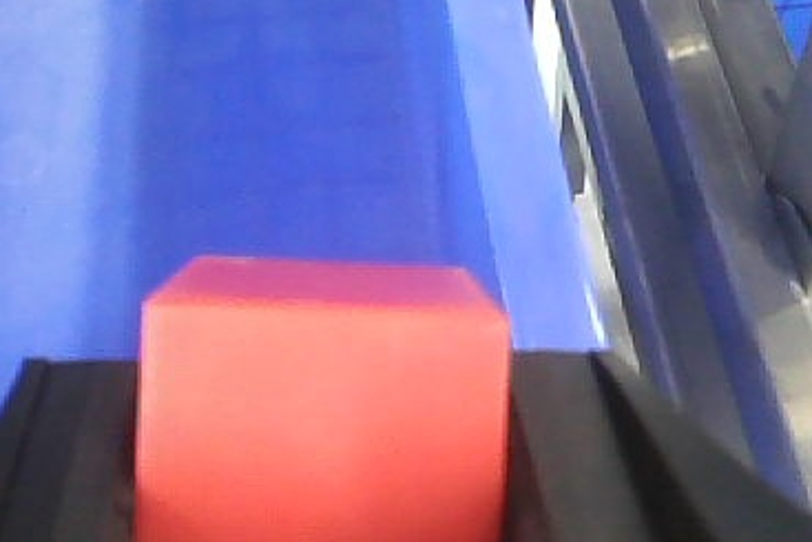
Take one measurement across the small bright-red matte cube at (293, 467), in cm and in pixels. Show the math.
Actual size ≈ 3.3 cm
Edges: (135, 460), (504, 478)
Apparent size = sqrt((504 - 135)^2 + (478 - 460)^2) = 369 px
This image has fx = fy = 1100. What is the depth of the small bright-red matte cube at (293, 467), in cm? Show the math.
Depth = focal length * actual size / apparent size = 1100 * 3.3 / 369 = 9.8 cm
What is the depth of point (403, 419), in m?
0.097
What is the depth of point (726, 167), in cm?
39.6
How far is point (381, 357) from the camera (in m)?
0.097
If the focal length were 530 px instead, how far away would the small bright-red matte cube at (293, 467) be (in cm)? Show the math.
Depth = focal length * actual size / apparent size = 530 * 3.3 / 369 = 4.7 cm
